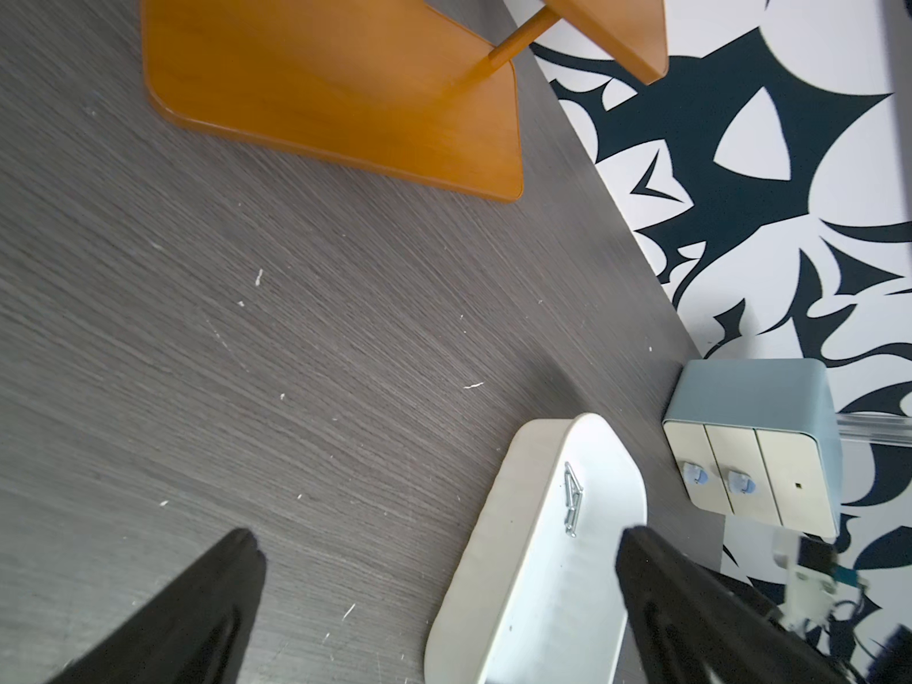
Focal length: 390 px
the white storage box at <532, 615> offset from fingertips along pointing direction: 6in
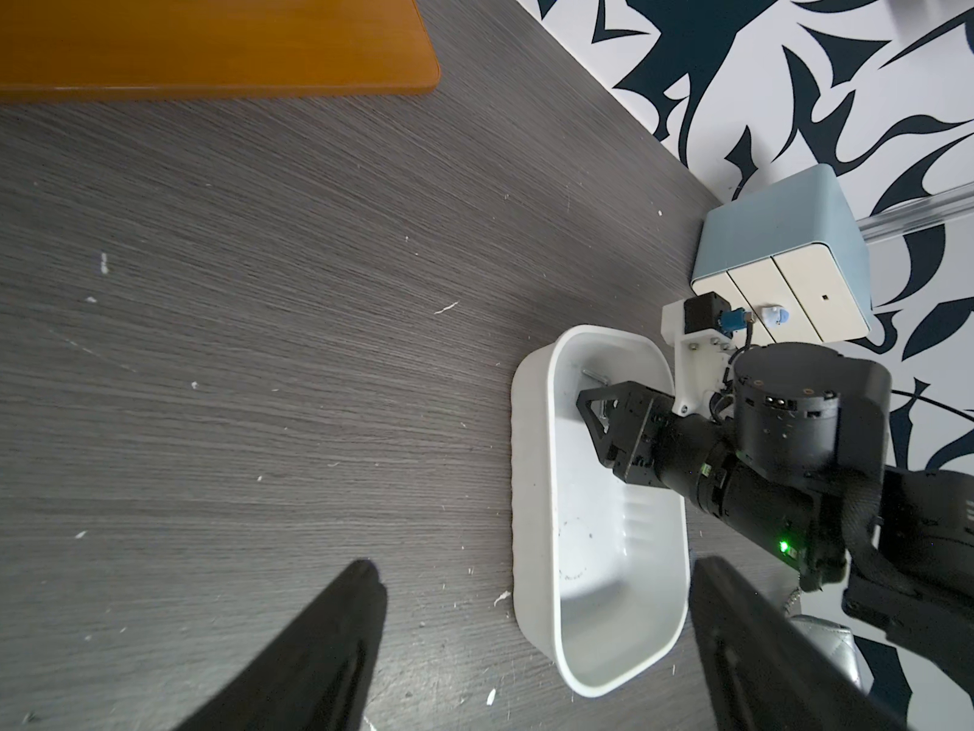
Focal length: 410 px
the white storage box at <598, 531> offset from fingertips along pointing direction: 8in
